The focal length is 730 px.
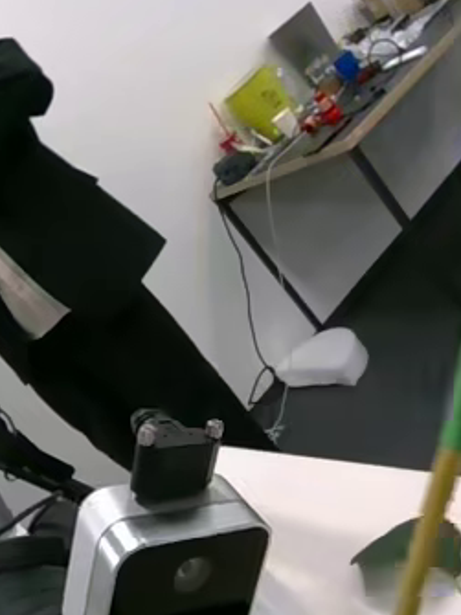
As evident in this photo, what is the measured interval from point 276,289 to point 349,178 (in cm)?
55.8

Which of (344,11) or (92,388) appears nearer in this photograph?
(92,388)

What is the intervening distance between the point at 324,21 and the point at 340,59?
44.2cm

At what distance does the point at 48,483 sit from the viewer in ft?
3.757

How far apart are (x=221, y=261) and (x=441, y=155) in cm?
122.9

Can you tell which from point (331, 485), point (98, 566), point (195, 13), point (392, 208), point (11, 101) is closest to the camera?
point (98, 566)

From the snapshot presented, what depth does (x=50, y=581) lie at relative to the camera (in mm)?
261

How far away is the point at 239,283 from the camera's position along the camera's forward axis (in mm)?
2553

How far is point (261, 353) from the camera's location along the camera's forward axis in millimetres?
2609

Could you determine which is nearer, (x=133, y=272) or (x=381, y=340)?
(x=133, y=272)

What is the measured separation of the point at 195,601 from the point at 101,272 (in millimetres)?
1078

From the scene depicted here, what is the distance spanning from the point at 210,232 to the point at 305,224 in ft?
1.418

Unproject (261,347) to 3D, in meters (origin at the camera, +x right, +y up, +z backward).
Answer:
(0.108, -0.145, -2.608)

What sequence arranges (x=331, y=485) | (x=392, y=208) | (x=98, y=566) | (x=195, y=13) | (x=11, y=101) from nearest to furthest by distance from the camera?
(x=98, y=566), (x=331, y=485), (x=11, y=101), (x=392, y=208), (x=195, y=13)

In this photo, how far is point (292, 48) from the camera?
2.605 metres

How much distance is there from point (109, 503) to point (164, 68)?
7.776ft

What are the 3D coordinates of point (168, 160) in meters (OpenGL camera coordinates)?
(-0.209, 0.487, -2.389)

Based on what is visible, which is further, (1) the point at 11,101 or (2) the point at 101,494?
(1) the point at 11,101

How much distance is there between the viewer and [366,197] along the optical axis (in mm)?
2896

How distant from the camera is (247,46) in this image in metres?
2.563

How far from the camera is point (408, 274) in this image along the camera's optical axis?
2724 millimetres

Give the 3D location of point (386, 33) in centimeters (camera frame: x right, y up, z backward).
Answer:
(53.3, 94.1, -251.1)

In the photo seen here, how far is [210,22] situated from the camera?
2.477 m
